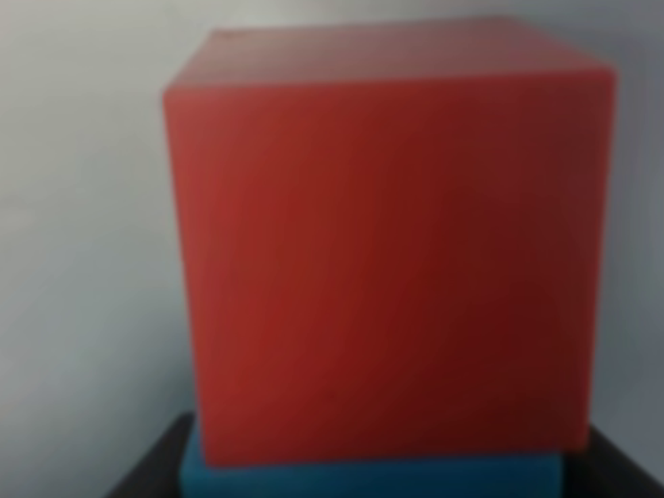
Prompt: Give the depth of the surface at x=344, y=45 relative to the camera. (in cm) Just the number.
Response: 9.2

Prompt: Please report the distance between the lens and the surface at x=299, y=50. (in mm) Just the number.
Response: 90

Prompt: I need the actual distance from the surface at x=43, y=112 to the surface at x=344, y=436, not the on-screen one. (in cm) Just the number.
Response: 6.3

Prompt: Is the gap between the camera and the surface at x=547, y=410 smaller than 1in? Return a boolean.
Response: False

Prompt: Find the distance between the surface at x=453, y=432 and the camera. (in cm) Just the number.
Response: 8.5

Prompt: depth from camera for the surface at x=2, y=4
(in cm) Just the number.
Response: 10.8

